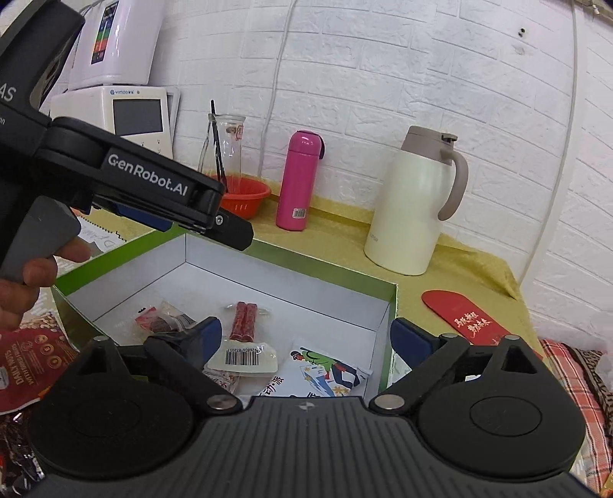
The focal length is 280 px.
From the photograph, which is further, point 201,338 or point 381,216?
point 381,216

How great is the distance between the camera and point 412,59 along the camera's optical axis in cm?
46.7

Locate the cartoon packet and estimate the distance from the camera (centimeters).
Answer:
[325,369], 22.6 centimeters

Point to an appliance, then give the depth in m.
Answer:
[130,115], 0.549 m

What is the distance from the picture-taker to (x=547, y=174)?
17.22 inches

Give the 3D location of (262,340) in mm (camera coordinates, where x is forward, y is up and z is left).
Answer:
(281, -94, 46)

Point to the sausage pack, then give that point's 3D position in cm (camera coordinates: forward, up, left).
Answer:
(243, 320), at (26.5, -6.8, 6.2)

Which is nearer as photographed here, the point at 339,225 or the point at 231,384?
the point at 231,384

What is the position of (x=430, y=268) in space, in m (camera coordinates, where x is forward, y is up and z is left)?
(0.538, -0.039, -0.246)

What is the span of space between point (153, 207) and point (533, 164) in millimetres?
660

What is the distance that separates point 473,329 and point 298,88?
0.584m

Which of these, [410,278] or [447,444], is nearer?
[447,444]

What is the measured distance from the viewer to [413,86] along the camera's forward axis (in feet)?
1.602

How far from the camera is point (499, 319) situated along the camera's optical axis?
0.402 meters

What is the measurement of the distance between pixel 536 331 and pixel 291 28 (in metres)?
0.956

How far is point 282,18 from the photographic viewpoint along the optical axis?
0.513 m

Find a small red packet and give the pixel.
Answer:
(157, 320)

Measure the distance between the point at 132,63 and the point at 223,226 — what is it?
2.354 ft

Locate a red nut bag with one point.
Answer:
(27, 364)

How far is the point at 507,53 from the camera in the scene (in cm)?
38.1

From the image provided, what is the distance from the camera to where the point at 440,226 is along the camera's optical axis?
47.0cm

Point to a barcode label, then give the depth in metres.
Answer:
(243,358), 0.215 metres

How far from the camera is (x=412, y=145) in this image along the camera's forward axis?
0.449 metres
